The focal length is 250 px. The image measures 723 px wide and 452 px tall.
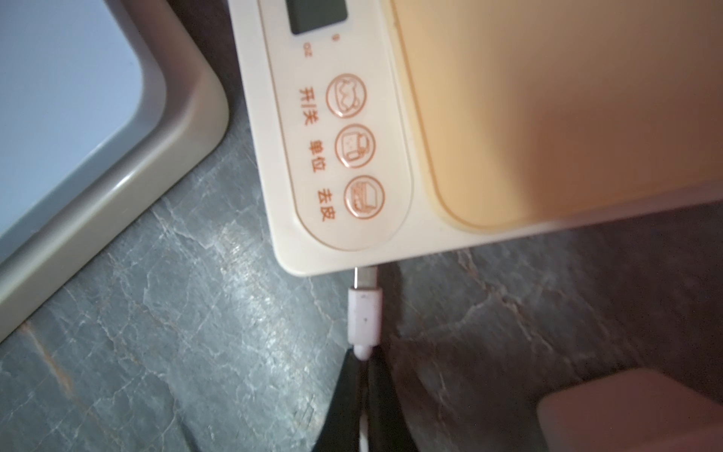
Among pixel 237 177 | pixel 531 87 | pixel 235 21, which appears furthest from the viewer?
pixel 237 177

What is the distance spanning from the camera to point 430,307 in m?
0.10

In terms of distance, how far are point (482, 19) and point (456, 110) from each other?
21 mm

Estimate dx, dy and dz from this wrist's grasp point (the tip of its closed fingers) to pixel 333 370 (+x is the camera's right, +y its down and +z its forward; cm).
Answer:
(-1.0, 0.4, 0.5)

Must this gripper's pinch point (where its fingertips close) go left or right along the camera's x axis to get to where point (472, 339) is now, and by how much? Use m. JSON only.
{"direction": "right", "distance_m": 0.042}

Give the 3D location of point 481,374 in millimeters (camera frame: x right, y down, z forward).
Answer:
(46, 53, 93)

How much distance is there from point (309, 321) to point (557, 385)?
9.3 cm

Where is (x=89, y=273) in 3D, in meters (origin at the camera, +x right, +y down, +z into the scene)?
(-0.120, 0.022, 0.113)

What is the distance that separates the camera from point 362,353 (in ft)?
0.28

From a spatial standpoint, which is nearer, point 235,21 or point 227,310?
point 235,21

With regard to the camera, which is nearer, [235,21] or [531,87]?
[531,87]

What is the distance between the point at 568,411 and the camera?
0.263 feet

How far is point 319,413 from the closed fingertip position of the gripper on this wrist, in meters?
0.03

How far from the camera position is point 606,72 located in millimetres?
57

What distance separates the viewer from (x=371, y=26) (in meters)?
0.08

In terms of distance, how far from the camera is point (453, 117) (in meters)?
0.06

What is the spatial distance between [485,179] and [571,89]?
0.03m

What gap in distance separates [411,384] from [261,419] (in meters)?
0.06

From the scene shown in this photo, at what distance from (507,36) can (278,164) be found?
6.9 centimetres

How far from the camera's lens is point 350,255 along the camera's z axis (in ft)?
0.26

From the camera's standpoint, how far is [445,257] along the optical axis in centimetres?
9.4

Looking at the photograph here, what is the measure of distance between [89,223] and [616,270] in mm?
187

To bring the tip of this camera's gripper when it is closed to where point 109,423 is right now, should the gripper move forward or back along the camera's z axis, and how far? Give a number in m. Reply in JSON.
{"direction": "forward", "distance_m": 0.019}

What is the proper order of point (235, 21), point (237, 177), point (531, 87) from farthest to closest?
point (237, 177)
point (235, 21)
point (531, 87)

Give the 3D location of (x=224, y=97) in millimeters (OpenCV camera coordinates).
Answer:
(-50, -44, 97)

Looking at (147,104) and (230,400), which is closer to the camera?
(147,104)

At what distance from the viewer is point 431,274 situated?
9.4 cm
